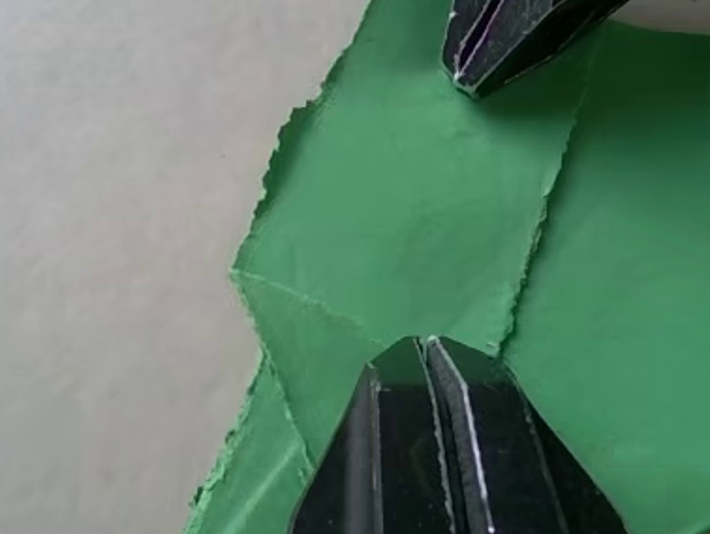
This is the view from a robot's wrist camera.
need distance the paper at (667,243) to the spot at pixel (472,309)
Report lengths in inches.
1.3
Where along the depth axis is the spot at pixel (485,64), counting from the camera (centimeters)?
12.2
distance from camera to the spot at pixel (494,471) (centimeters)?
6.5
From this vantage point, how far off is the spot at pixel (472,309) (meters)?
0.112
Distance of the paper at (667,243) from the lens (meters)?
0.118
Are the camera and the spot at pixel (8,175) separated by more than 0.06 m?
Yes.
